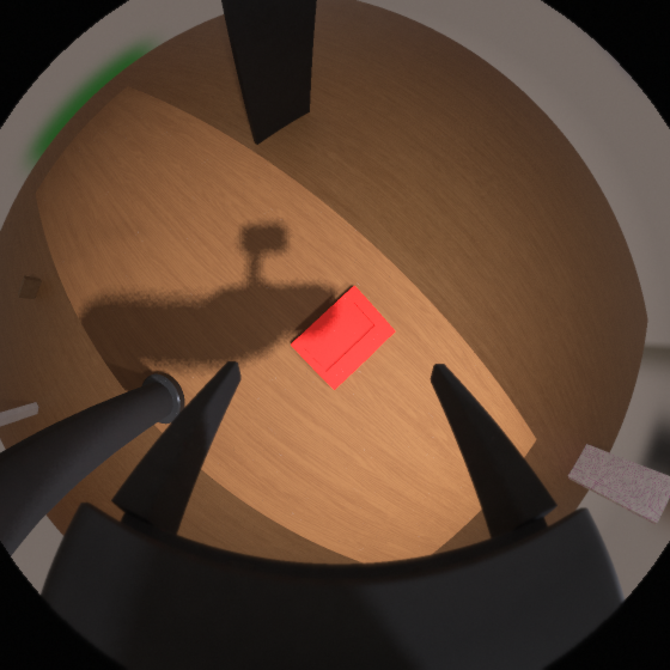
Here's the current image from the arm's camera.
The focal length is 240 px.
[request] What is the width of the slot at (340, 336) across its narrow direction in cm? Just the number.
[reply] 4.8
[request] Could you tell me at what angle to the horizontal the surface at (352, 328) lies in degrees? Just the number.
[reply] 0
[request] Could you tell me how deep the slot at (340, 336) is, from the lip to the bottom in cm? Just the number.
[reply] 0.4
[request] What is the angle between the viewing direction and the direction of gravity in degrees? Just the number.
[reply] 6
